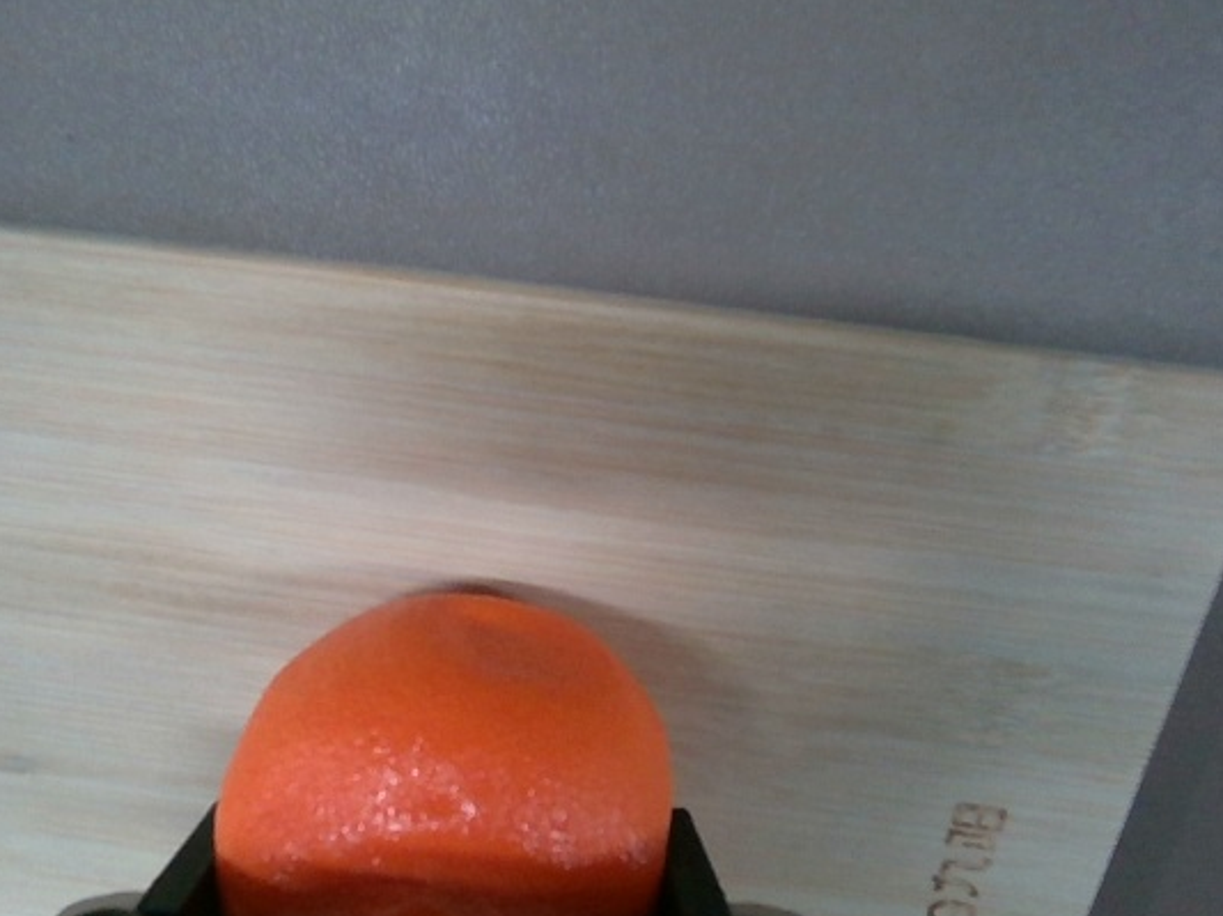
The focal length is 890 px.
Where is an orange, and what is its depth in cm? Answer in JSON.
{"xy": [446, 797], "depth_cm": 12.0}
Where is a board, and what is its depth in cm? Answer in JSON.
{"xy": [900, 572], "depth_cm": 15.8}
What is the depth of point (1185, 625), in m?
0.16
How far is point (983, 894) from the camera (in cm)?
17.8
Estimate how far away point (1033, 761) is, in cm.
16.8
